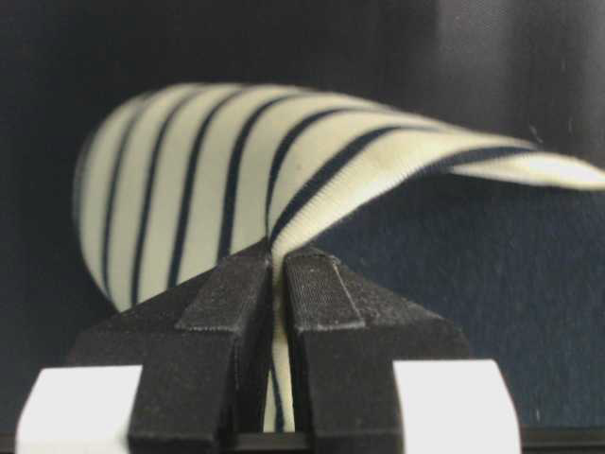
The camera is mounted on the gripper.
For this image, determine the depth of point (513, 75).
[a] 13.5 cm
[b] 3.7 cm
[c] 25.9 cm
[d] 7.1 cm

[c] 25.9 cm

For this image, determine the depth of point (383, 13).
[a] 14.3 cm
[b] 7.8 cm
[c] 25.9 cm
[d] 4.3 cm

[c] 25.9 cm

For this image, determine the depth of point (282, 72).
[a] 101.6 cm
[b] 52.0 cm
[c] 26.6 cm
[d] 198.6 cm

[c] 26.6 cm

